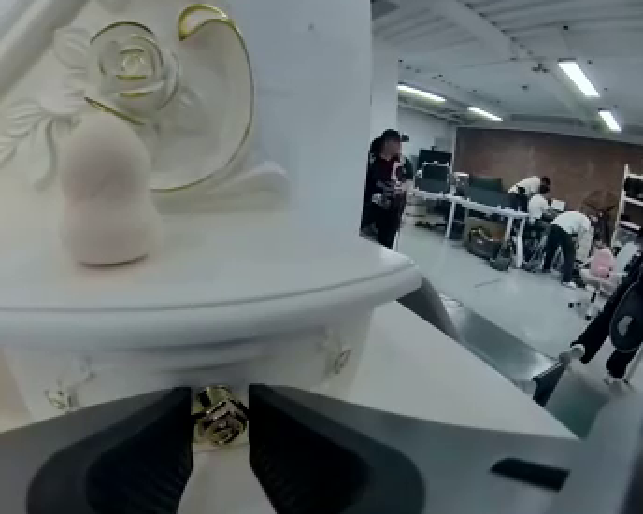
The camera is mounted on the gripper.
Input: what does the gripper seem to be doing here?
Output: it looks like it's reaching for the gold knob on the front of the white furniture.
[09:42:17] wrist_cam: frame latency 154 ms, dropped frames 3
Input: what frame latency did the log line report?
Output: the log line reported a frame latency of 154 ms.
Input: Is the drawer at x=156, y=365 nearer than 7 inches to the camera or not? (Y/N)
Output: Y
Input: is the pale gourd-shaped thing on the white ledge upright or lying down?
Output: upright
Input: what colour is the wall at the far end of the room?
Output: the far wall is brown.
